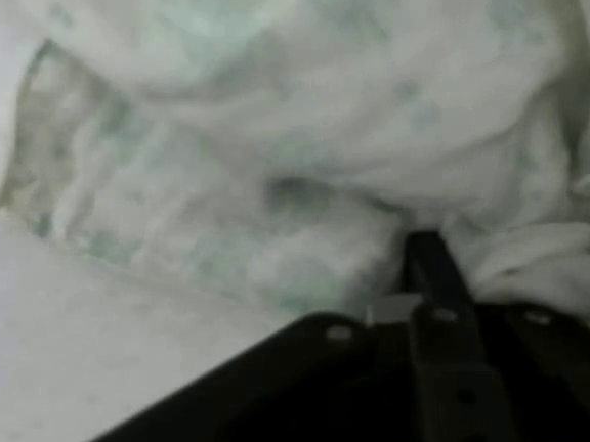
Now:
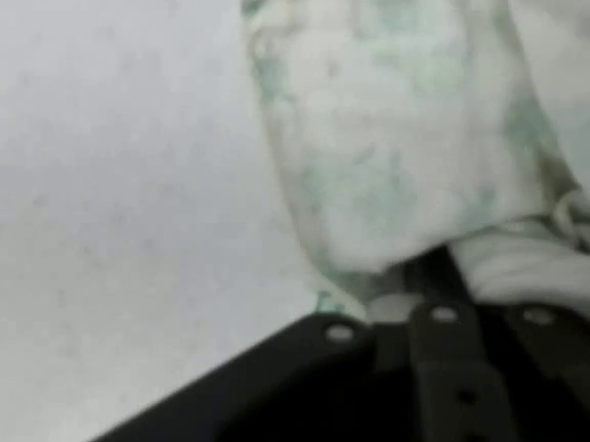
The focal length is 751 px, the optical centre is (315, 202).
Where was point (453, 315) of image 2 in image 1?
on the gripper
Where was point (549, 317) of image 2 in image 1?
on the gripper
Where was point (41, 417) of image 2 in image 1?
out of view
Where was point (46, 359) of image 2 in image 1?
out of view
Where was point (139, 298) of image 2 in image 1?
out of view
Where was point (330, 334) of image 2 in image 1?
on the gripper
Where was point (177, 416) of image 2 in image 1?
on the gripper
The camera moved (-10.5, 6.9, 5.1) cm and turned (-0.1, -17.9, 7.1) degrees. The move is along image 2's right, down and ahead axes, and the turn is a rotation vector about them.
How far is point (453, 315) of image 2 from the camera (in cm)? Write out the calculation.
Match in image 1: it moves with the camera, so can't triangulate
Depth ≈ 12.8 cm
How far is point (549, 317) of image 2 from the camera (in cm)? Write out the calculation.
Match in image 1: it moves with the camera, so can't triangulate
Depth ≈ 12.8 cm
